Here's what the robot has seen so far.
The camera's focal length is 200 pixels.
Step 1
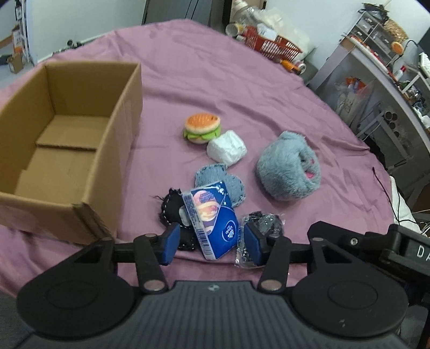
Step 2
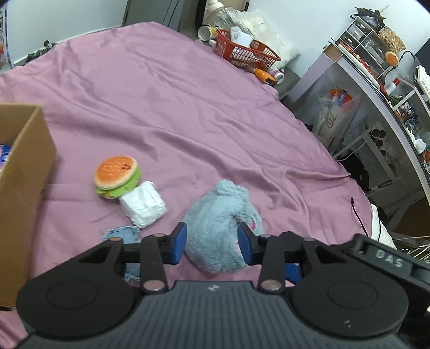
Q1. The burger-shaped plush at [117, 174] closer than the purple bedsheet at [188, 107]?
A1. Yes.

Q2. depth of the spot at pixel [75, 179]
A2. About 7.7 inches.

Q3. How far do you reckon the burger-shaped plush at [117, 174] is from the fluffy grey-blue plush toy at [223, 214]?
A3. About 4.4 inches.

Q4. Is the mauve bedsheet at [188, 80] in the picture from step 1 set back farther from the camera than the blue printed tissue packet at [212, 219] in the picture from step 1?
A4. Yes.

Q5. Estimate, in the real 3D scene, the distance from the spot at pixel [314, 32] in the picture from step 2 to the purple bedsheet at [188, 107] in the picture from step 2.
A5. About 29.8 inches.

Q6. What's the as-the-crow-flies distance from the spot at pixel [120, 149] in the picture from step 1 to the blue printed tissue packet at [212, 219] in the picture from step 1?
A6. About 4.2 inches.

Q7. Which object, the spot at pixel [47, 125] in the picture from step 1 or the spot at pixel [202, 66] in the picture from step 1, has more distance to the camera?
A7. The spot at pixel [202, 66] in the picture from step 1.

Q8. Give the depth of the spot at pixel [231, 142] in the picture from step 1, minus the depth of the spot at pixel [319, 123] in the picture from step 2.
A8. -18.1 inches.

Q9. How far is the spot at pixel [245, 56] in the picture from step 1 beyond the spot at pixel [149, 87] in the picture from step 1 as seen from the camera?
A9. About 6.9 inches.

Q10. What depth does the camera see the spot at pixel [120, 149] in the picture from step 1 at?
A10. About 6.7 inches.

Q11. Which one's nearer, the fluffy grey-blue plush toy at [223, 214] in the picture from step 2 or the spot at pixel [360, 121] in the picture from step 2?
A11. The fluffy grey-blue plush toy at [223, 214] in the picture from step 2.

